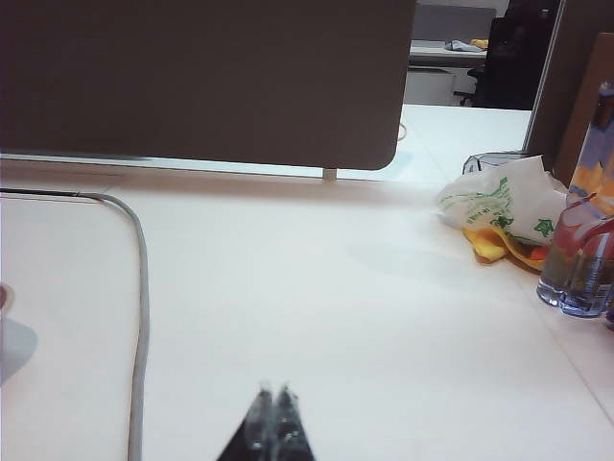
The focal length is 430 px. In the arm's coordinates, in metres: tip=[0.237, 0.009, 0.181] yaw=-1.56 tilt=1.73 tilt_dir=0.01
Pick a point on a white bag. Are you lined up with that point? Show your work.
White bag: pixel (505, 202)
Spot straight below the gripper: below the picture
Error right in the picture ≈ 0.212 m
Error up in the picture ≈ 0.387 m
Picture right, in the arm's axes = (cos(yaw), sin(yaw)) = (cos(-1.56), sin(-1.56)) = (0.011, -1.000)
Picture up, in the arm's axes = (-sin(yaw), cos(yaw)) = (1.000, 0.011)
Move = error right * picture right + error up * picture up = 0.212 * (0.011, -1.000) + 0.387 * (1.000, 0.011) = (0.389, -0.208) m
Target = tip + move = (0.237, 0.009) + (0.389, -0.208) = (0.626, -0.199) m
Distance to move = sqrt(0.389^2 + (-0.208)^2) = 0.441 m
Lined up (within 0.02 m)? 0.441 >= 0.02, so no
